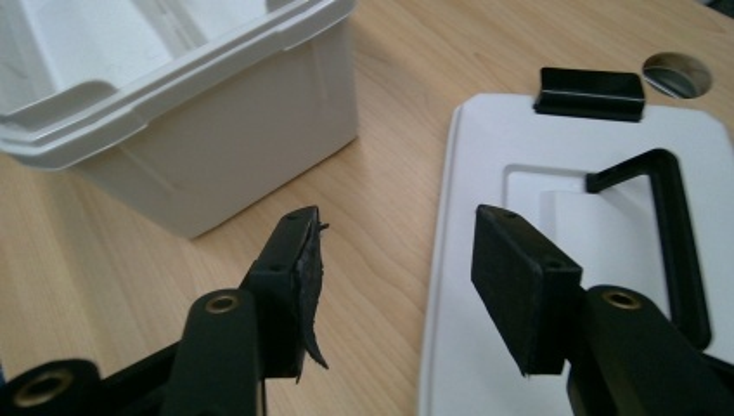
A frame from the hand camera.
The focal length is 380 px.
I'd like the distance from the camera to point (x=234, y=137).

21.2 centimeters

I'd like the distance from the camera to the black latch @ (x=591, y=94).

25.0 centimeters

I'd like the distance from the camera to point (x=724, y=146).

24.1 centimeters

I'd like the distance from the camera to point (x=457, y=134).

26.0 centimeters

